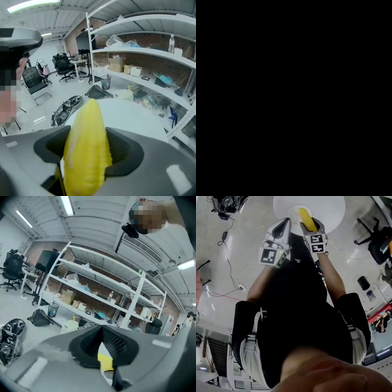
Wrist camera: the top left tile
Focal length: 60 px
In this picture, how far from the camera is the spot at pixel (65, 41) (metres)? 3.313 m.
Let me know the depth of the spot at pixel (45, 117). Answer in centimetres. 102.8 cm.
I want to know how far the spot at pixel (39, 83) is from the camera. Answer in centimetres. 131.6 cm.
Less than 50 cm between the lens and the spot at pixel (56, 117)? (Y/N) N.
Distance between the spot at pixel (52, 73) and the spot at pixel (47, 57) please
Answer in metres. 1.307 m.
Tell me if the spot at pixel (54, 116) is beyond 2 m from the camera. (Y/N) N.
